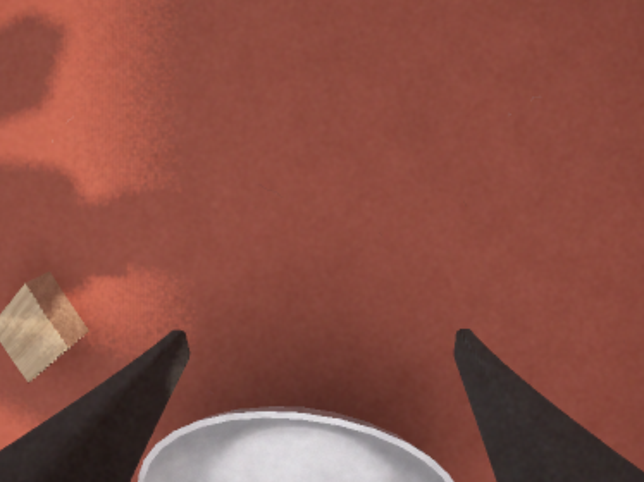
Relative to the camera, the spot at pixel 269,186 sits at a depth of 16.0 cm.
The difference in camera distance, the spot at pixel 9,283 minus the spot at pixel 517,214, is 2.3 cm.
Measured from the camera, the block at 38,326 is 15.9 cm away.
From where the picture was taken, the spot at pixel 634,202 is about 14.9 cm away.
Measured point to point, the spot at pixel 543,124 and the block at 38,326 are 25.0 cm apart.
